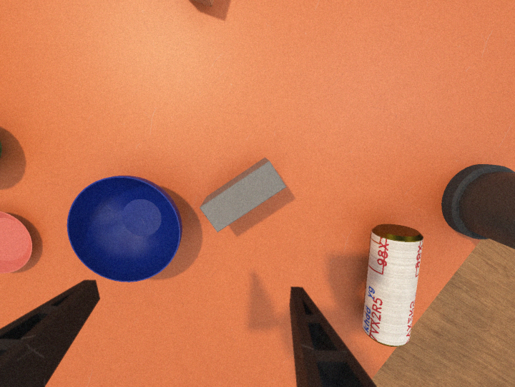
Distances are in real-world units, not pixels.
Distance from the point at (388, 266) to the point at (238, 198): 7.1 inches
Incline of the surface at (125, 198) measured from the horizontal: 32 deg
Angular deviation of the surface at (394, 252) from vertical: 59 deg
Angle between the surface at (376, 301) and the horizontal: 59 deg
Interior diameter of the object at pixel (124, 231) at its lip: 4.3 inches
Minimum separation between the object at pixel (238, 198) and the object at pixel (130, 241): 1.0 inches
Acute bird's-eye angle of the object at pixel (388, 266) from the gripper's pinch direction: 89 deg
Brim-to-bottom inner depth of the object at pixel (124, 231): 1.9 inches
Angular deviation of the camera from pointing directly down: 11 deg
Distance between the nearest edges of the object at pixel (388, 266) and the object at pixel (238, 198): 4.8 inches
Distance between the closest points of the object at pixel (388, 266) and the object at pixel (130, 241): 8.4 inches
